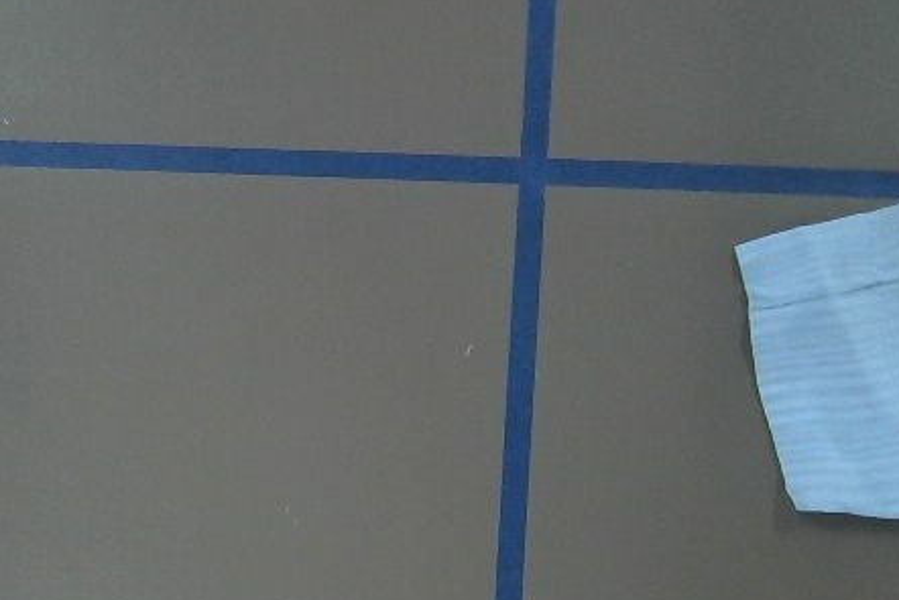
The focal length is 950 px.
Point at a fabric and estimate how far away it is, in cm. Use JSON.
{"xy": [859, 300], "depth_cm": 33.5}
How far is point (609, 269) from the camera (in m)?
0.34
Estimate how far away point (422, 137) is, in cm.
34.9
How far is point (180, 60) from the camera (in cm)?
35.6
